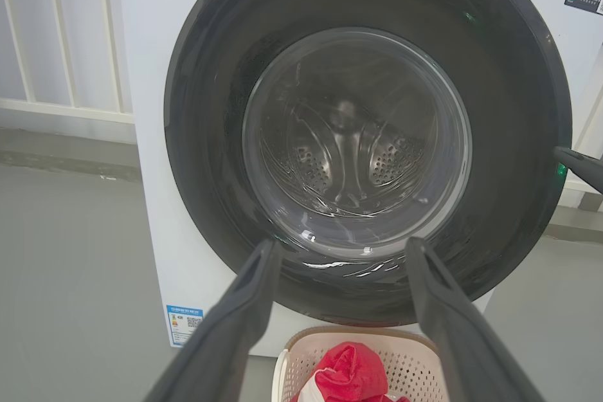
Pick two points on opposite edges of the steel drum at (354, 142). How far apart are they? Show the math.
Real size ≈ 32.2 cm
Endpoints: (254, 196), (456, 88)
Size in pixels = √((456 − 254)² + (196 − 88)²) = 229 px
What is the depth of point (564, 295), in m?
1.045
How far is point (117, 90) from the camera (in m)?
1.255
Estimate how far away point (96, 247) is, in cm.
90.0
